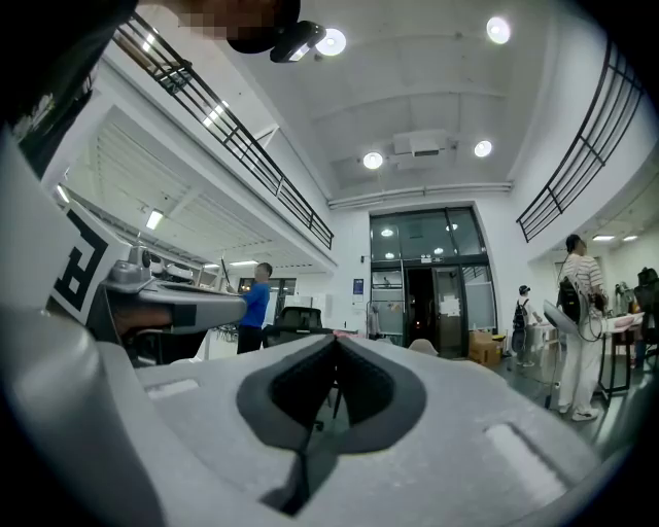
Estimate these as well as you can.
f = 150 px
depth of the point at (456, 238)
The camera is 401.4 cm from the point at (456, 238).
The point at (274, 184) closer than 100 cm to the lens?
No.
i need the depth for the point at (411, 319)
I'd say 378.7 cm.
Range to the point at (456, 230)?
Close to 408.6 cm.
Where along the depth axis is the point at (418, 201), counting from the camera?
The point at (418, 201) sits about 441.0 cm away.
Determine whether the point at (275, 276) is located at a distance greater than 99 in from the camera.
Yes.
